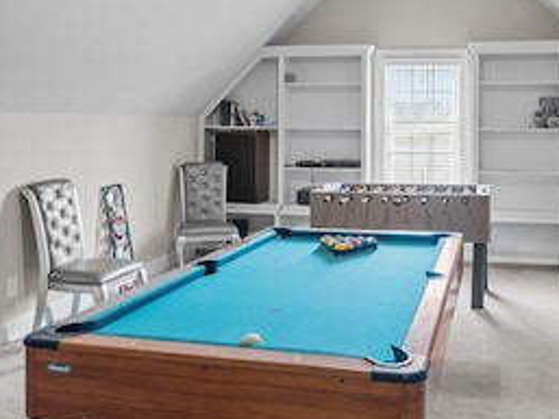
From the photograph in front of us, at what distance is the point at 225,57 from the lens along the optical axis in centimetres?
628

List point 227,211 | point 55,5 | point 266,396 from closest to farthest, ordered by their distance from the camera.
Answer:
point 266,396 < point 55,5 < point 227,211

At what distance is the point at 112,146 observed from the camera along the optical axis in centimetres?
560

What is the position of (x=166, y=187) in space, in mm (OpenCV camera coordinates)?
(-1047, -235, 6534)

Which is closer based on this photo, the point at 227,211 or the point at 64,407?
the point at 64,407

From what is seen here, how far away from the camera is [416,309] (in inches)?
96.1

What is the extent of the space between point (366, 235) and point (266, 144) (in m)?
3.39

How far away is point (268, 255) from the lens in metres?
3.56

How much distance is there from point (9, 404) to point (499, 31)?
17.2 feet

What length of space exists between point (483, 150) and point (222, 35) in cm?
284

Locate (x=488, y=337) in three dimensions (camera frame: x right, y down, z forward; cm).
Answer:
(140, 84, 439)

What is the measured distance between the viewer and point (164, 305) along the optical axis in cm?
258

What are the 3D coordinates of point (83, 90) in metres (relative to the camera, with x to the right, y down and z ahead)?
(-1.37, -0.87, 4.87)

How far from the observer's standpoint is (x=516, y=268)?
20.8 feet

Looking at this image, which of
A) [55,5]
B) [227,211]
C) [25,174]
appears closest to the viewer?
[55,5]

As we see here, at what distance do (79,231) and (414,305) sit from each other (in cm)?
294

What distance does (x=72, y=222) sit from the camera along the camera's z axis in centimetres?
476

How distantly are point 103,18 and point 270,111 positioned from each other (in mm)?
3082

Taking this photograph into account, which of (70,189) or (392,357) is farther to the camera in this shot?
(70,189)

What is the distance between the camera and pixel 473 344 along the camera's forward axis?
4280 millimetres

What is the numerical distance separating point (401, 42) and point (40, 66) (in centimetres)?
378

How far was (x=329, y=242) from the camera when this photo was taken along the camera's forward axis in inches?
143
